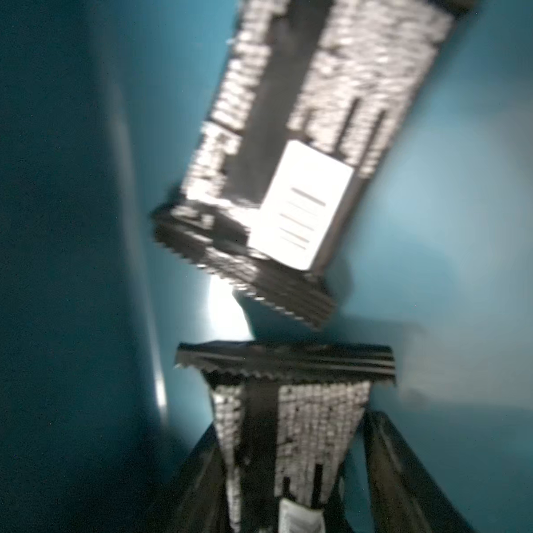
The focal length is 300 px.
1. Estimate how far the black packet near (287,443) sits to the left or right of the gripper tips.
Left by 6 millimeters.
